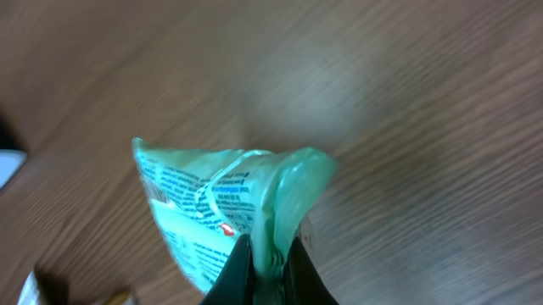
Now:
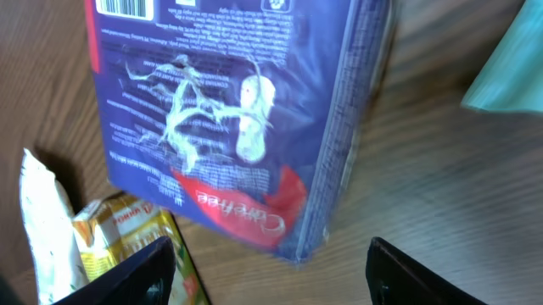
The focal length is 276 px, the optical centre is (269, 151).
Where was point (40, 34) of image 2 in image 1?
[62, 189]
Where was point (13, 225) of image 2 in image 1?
out of view
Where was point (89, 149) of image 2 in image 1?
[87, 266]
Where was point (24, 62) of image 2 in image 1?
[42, 206]
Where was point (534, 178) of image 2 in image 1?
[338, 266]
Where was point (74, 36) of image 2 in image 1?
[89, 193]
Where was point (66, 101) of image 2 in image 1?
[73, 232]
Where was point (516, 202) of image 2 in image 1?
[335, 279]
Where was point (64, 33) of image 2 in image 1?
[81, 190]
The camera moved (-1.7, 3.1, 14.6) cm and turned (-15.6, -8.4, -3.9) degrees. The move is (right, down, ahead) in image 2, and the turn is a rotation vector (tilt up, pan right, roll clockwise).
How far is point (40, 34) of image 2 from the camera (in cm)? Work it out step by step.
Match in image 1: (62, 189)
Lens distortion: small
Corrected for the turn = (62, 189) rotated by (15.6, 8.4, 3.9) degrees = (119, 102)
Disparity in x = 119 - 40 = 79 px
Pixels from centre = 119 - 269 = -150 px
Depth = (focal length × move right - pixels from centre × move ahead) / disparity = (276 × (-1.7) - (-150) × 14.6) / 79 = (-469.2 - (-2190)) / 79 = 1720.8 / 79 = 21.8 cm
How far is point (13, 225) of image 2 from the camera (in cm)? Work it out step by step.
Match in image 1: out of view, so can't triangulate
Depth by eye ≈ 37.3 cm
